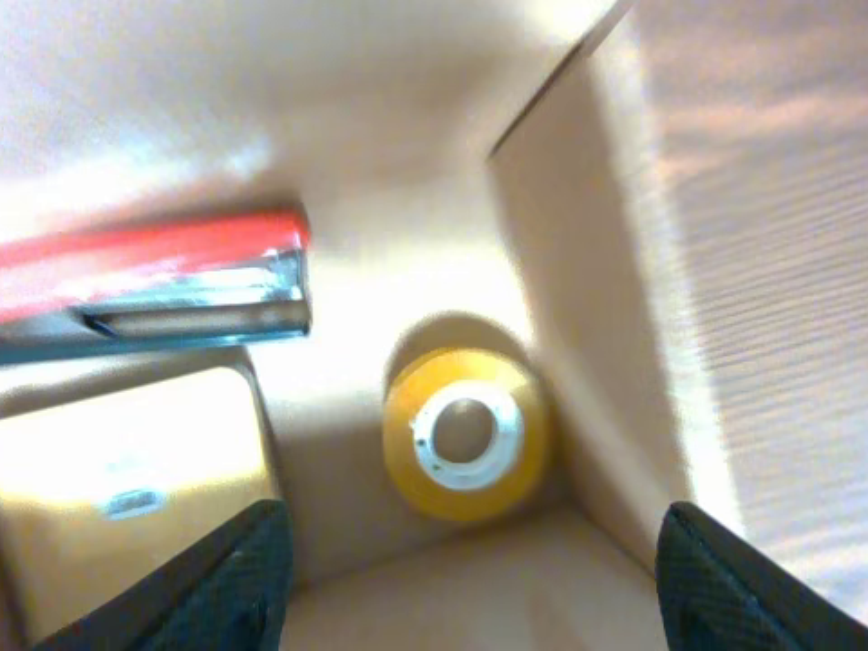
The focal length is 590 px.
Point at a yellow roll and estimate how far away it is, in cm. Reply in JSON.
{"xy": [469, 490], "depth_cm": 19.3}
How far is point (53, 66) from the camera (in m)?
0.093
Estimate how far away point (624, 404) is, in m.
0.144
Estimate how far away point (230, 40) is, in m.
0.096
